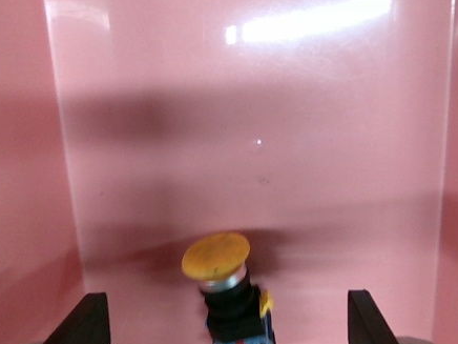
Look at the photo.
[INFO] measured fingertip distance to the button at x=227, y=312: 0.062 metres
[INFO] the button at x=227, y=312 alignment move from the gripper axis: left by 0.004 metres, down by 0.034 metres
